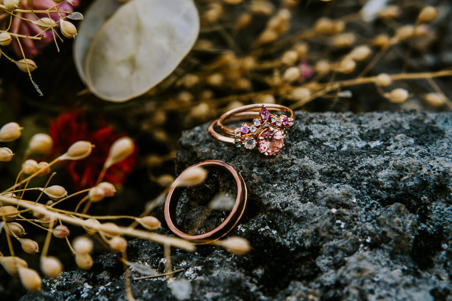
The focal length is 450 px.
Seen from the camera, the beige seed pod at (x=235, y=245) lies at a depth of 0.093 meters.
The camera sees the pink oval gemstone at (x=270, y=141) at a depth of 0.121 meters.
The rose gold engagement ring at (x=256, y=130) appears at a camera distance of 0.124 meters.
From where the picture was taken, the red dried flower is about 0.141 meters away.
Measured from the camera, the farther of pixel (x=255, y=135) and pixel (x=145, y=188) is pixel (x=145, y=188).
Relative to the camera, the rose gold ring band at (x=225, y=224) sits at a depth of 0.111 meters.
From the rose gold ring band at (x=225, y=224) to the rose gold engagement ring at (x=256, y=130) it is 0.028 meters.
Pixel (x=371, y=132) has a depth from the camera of 0.128 meters.
